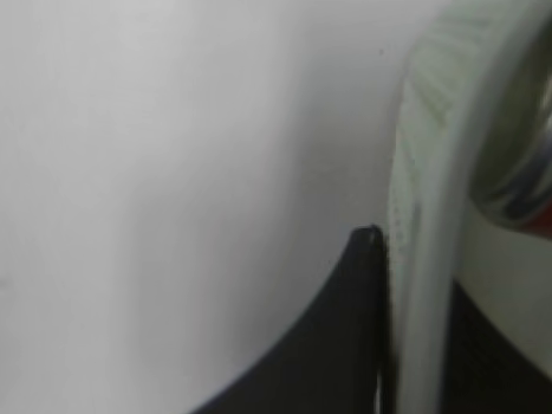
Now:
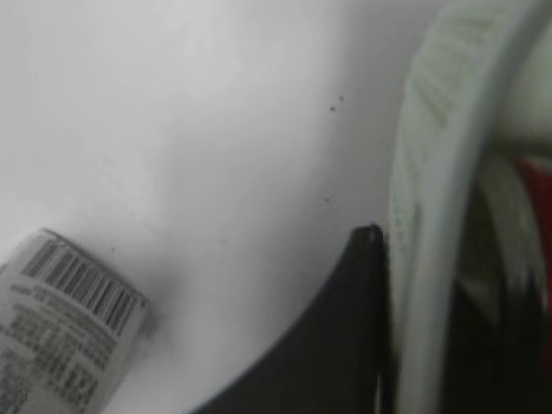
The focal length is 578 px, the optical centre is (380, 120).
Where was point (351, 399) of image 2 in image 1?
on the gripper
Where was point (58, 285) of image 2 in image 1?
out of view
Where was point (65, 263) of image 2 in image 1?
out of view
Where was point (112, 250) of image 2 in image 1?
out of view
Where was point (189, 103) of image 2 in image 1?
out of view
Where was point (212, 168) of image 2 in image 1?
out of view
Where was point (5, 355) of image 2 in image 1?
out of view
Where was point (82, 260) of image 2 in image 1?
out of view
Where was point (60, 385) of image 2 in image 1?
out of view
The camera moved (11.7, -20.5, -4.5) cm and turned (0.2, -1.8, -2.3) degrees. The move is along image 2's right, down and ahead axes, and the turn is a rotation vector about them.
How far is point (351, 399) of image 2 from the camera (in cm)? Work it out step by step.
Match in image 1: it moves with the camera, so can't triangulate
Estimated depth ~ 6.5 cm
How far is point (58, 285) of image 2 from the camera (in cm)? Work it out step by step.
Match in image 1: out of view, so can't triangulate
Estimated depth ~ 15.9 cm
